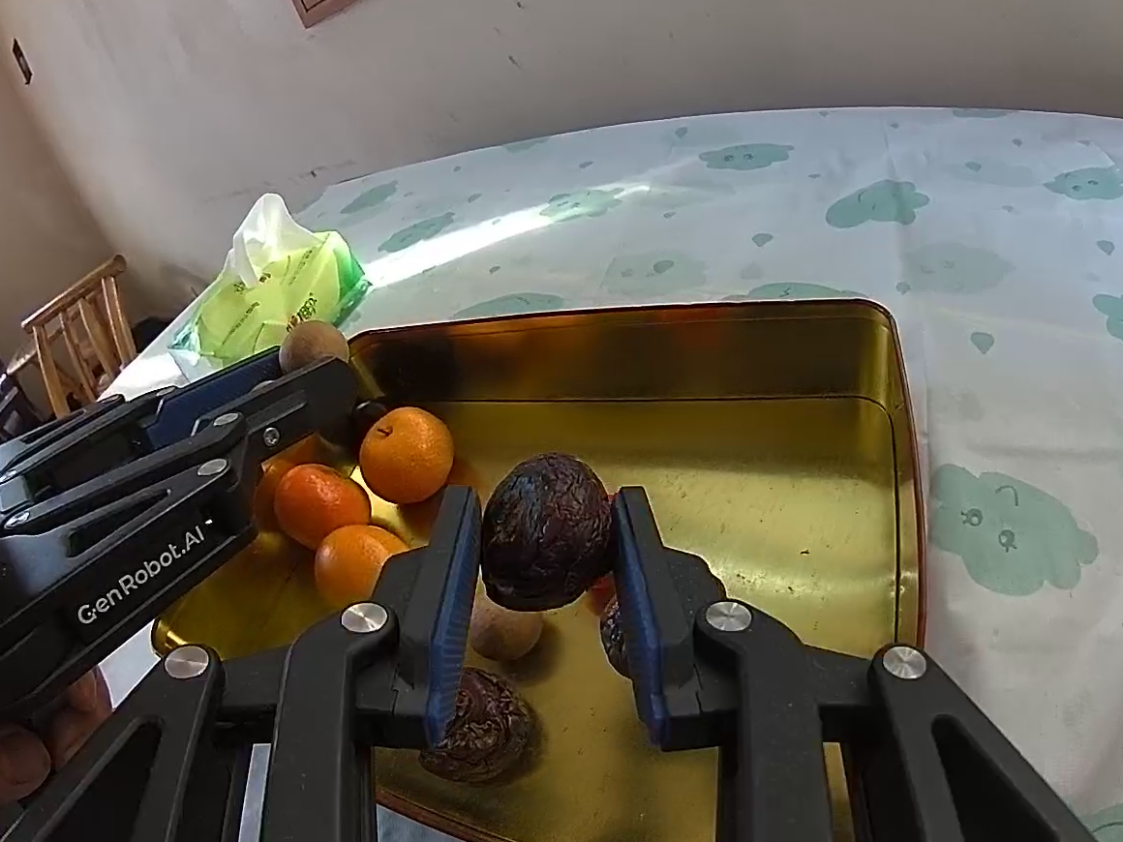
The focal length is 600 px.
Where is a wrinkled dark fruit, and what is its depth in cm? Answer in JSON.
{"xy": [550, 513], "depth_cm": 10.6}
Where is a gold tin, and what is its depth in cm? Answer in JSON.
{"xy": [760, 421], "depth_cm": 21.6}
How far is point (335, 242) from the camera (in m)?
0.396
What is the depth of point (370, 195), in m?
0.610
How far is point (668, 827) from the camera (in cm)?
11.9
